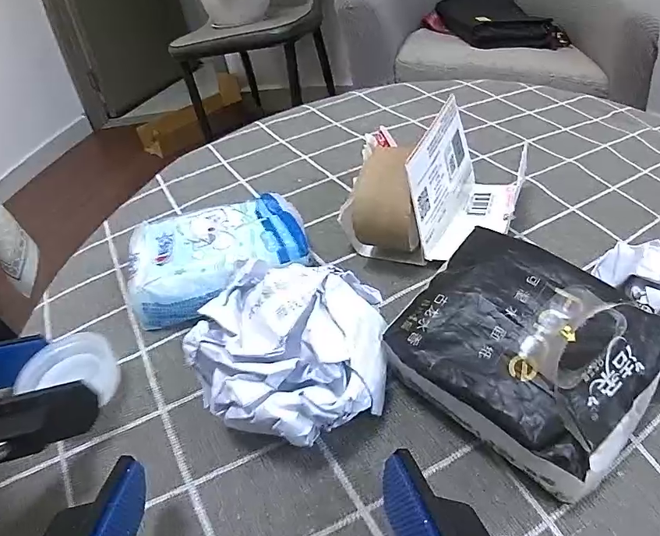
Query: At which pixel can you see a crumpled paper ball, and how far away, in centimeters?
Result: (292, 359), 12 centimeters
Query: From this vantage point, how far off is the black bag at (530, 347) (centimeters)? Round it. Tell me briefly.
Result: In this image, the depth of the black bag at (530, 347) is roughly 12 centimeters.
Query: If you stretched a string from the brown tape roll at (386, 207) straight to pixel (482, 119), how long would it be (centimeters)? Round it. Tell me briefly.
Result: The straight-line distance between the brown tape roll at (386, 207) and pixel (482, 119) is 17 centimeters.
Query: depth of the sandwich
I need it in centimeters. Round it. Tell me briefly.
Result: I can't spot any sandwich.
